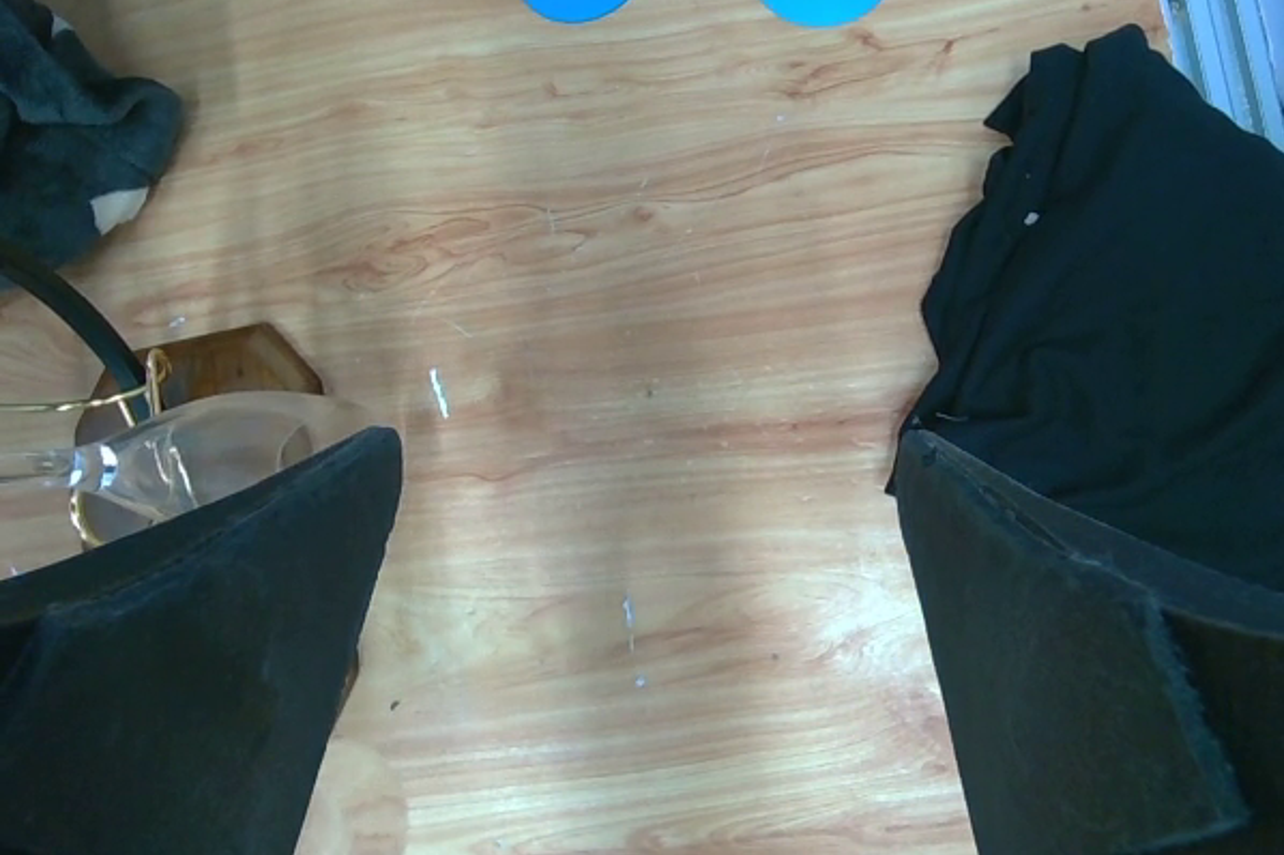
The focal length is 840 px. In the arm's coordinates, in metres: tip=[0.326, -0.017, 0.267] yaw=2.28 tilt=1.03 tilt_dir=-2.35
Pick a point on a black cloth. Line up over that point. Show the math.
Black cloth: pixel (1147, 310)
Going straight down, the gripper lands at: (736, 467)
Gap right in the image ~ 0.172 m
Gap up in the image ~ 0.063 m
Image right, in the arm's axes = (cos(yaw), sin(yaw)) = (cos(2.28), sin(2.28)) = (-0.651, 0.759)
Image up, in the arm's axes = (-sin(yaw), cos(yaw)) = (-0.759, -0.651)
Move = gap right * image right + gap up * image up = 0.172 * (-0.651, 0.759) + 0.063 * (-0.759, -0.651) = (-0.160, 0.090) m
New position = tip + move = (0.326, -0.017) + (-0.160, 0.090) = (0.166, 0.073) m
Distance to move = sqrt((-0.160)**2 + 0.090**2) = 0.184 m
Lined up to begin with (within 0.02 m)? 0.184 >= 0.02, so no
